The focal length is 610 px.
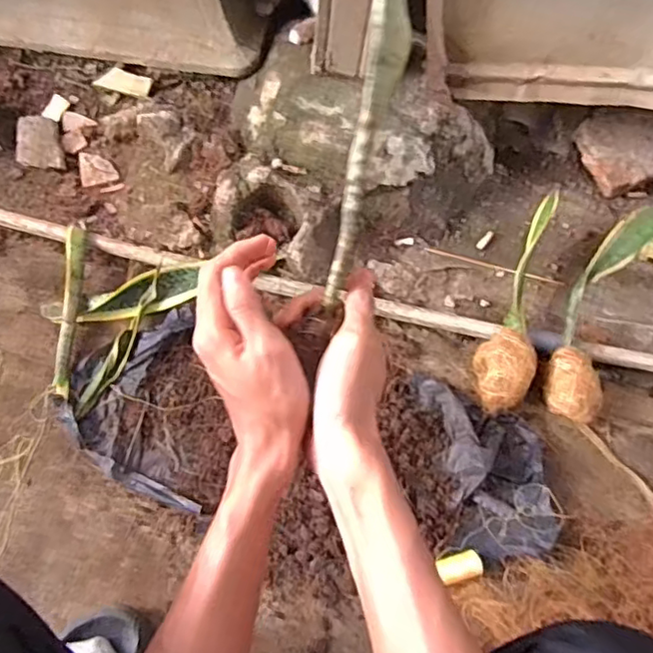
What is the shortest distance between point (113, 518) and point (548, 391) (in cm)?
54.7

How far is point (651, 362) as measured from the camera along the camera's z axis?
819 millimetres

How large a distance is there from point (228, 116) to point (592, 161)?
540 millimetres

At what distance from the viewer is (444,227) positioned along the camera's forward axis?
2.878 ft

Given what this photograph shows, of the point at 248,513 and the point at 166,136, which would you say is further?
the point at 166,136

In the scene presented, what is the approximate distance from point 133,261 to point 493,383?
489 mm

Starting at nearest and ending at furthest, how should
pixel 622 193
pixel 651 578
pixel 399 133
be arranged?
1. pixel 651 578
2. pixel 399 133
3. pixel 622 193

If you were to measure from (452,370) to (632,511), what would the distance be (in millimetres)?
258

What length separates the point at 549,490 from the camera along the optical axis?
747 millimetres

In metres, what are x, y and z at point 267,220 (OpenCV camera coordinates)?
(-0.084, -0.143, 0.816)

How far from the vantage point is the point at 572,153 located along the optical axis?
945mm

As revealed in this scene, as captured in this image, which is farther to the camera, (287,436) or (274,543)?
(274,543)

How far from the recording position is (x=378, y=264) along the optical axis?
834 mm

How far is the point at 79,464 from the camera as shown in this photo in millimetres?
710

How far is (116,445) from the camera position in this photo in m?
0.718

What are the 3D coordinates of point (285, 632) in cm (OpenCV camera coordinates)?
(-4.9, 33.7, 67.4)

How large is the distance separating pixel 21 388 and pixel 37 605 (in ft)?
0.836

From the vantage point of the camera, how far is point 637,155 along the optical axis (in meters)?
0.927

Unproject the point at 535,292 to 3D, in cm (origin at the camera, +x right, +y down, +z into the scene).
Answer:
(28.3, -4.7, 87.3)

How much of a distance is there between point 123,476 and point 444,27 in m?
0.666

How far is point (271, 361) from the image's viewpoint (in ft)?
1.148

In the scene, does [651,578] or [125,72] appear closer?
[651,578]

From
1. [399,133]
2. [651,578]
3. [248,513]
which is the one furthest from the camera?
[399,133]
